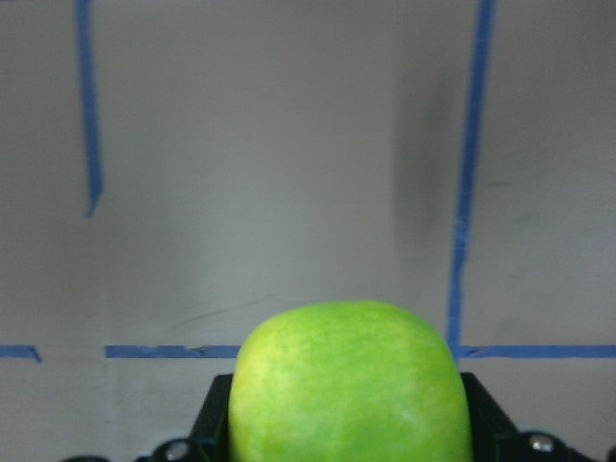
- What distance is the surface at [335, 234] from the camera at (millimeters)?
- The estimated depth of the surface at [335, 234] from the camera is 299mm.
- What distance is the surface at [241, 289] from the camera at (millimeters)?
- The estimated depth of the surface at [241, 289] from the camera is 310mm.
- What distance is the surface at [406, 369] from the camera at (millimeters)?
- The estimated depth of the surface at [406, 369] from the camera is 124mm.
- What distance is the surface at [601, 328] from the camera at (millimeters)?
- The estimated depth of the surface at [601, 328] from the camera is 311mm.
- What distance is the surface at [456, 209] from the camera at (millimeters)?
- The estimated depth of the surface at [456, 209] from the camera is 293mm.
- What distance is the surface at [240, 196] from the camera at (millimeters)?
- The estimated depth of the surface at [240, 196] from the camera is 294mm.
